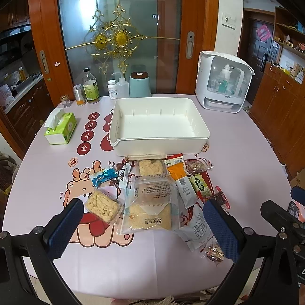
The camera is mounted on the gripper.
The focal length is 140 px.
Depth to the white dispenser cabinet seen at (224,82), please. Report lengths in cm. No need to be exact. Answer in a sentence.
The depth is 59 centimetres.
Work out which of the puffed rice cake seen at (102,206) and the empty white plastic bin seen at (159,141) is closer to the camera. Answer in a sentence.
The puffed rice cake is nearer the lens.
Out of the point at (44,134) and the teal canister seen at (140,84), which is closer in? Answer in a sentence.
The point at (44,134) sits closer.
How far away does the orange-topped stick pack seen at (180,181) sit from the point where this was shot? Report lengths in cm. No need to be exact. Tell me briefly.
39 centimetres from the camera.
Need depth of the point at (152,151) from the camera. Report lengths in cm. No need to be exact. Answer in a sentence.
It's roughly 45 centimetres from the lens.
How far is the green tissue box seen at (61,128) from me, looking through this camera? Report lengths in cm. No need to be exact. Tell me briefly.
Somewhere near 47 centimetres.
Estimate the distance that separates the teal canister seen at (140,84) and the empty white plastic bin seen at (159,141). Report lengths in cm. No need to be exact. Tell me briefly.
Roughly 38 centimetres in a straight line.
Along the optical axis, what's the offset from the blue packet seen at (105,175) to the point at (66,57)? Report lengths in cm. No need to be exact. Answer in a sentence.
It's 15 centimetres farther away.
